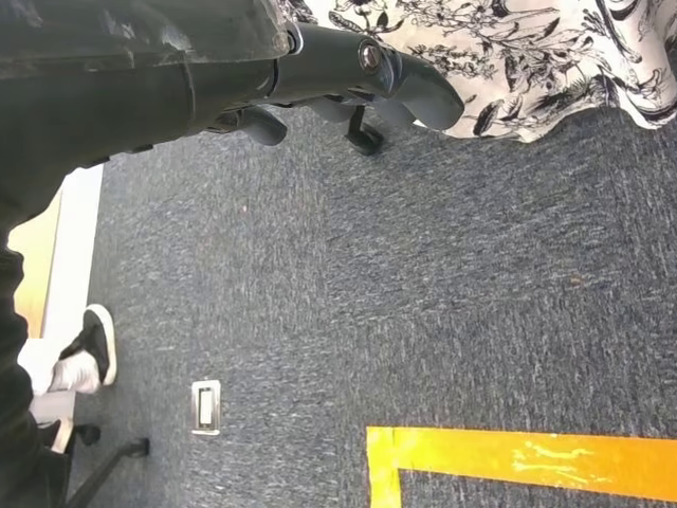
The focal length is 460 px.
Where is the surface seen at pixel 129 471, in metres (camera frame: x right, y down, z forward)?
(-0.607, 0.631, 1.316)

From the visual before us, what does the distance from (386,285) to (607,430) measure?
0.37 meters

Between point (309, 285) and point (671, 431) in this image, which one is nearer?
point (671, 431)

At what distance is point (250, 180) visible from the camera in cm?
110.8

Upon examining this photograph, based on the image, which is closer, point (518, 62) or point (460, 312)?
point (518, 62)

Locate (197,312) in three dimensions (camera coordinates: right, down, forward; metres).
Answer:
(-0.366, 0.152, 1.185)

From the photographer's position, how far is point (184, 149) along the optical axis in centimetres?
137.0

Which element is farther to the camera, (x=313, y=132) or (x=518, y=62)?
(x=313, y=132)

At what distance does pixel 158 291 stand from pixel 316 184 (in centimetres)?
68.5

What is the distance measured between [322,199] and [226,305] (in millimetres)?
373

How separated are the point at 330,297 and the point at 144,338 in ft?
2.55

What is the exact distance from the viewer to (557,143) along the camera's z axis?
606 millimetres

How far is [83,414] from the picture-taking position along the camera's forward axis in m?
1.60

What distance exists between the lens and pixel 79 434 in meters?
1.54

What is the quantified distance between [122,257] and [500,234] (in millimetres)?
1336

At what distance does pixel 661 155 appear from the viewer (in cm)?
52.1

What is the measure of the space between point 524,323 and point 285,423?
521mm

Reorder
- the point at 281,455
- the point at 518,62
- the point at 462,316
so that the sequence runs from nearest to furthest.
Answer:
the point at 518,62 < the point at 462,316 < the point at 281,455

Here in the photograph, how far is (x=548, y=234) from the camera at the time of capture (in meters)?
0.60

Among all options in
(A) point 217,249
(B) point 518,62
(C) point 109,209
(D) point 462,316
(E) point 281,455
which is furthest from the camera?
(C) point 109,209

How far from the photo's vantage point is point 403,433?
2.302 ft

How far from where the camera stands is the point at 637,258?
521 millimetres

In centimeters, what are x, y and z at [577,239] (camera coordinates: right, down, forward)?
(29.8, -1.8, 57.0)
